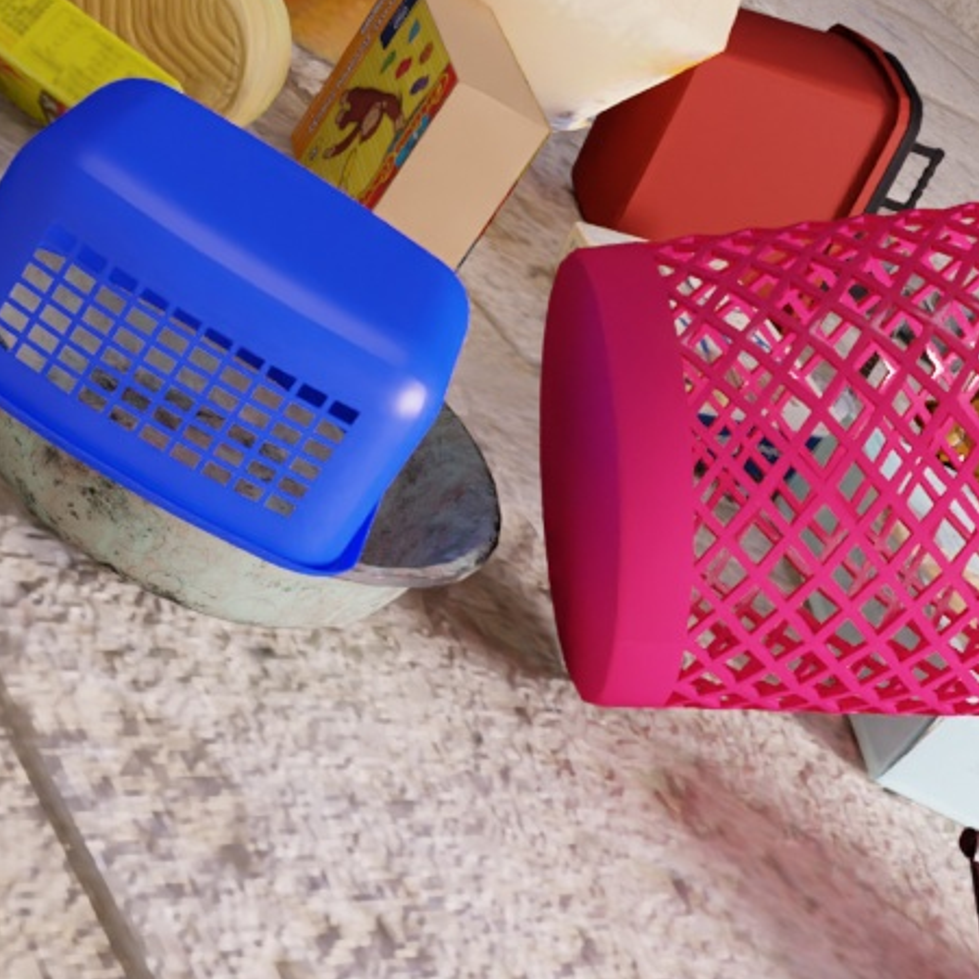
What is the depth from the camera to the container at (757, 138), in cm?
99.1
